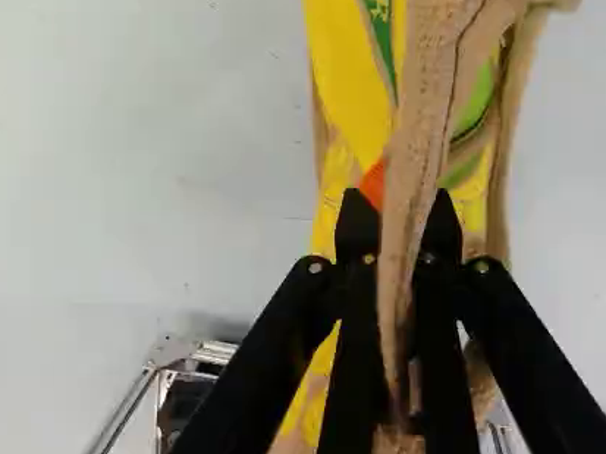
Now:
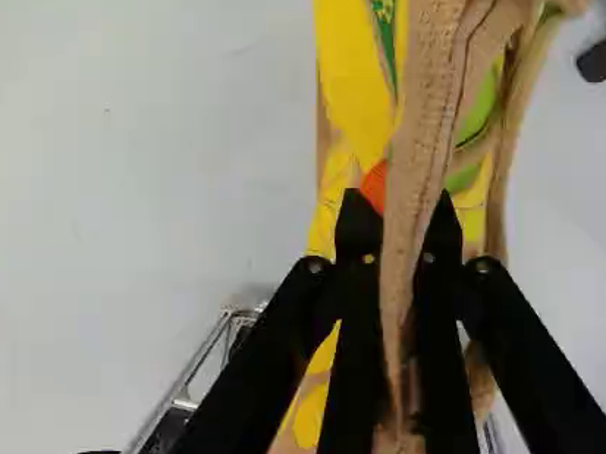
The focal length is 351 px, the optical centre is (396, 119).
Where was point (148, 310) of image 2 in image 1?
[61, 342]
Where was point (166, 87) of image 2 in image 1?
[28, 35]
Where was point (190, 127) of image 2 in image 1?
[73, 98]
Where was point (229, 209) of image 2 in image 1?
[150, 217]
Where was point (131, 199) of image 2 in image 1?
[7, 202]
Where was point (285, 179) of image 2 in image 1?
[228, 176]
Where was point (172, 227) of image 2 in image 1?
[72, 240]
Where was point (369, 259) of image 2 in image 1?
on the gripper
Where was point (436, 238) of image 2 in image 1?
on the gripper
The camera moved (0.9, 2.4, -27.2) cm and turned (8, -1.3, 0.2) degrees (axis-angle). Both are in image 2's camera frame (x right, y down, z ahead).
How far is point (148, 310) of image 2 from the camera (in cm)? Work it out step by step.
Same point in image 1: (61, 342)
Lens distortion: too large to triangulate
Depth by eye ≈ 83.1 cm
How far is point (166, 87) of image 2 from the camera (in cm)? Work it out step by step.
Same point in image 1: (28, 35)
Lens distortion: too large to triangulate
Depth by eye ≈ 76.2 cm
